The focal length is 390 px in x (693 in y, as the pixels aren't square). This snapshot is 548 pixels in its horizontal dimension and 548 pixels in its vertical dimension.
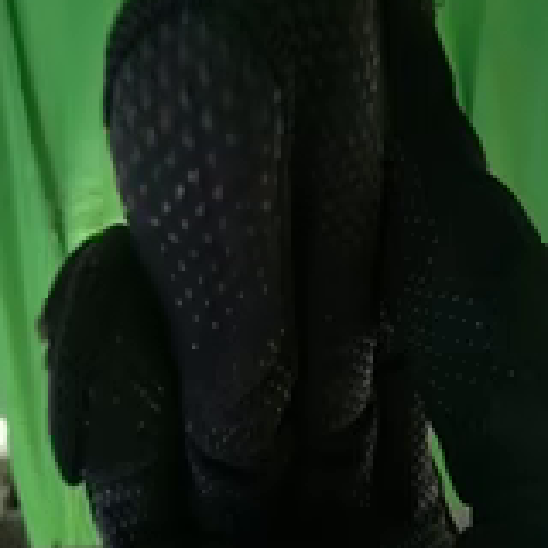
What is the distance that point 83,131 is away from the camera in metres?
1.21

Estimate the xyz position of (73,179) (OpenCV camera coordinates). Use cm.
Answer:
(-64.1, -16.9, 123.2)

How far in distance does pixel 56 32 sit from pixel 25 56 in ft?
0.35

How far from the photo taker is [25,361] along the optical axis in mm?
1322

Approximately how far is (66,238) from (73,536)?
2.165 feet

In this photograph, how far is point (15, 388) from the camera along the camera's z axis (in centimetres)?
133.4

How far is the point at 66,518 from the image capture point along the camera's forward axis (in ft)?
4.69

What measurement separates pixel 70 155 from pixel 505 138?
134.1cm

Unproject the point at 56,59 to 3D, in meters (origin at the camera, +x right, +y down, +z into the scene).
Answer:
(-0.664, -0.368, 1.180)

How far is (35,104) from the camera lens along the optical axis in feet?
3.93

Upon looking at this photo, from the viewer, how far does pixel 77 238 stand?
126.0 cm

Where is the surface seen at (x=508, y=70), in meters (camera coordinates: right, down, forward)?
(0.683, -0.334, 1.135)

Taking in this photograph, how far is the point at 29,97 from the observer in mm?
1190

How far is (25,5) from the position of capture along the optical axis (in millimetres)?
1157

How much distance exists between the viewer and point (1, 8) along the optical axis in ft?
3.73

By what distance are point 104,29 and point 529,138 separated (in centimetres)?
128.7
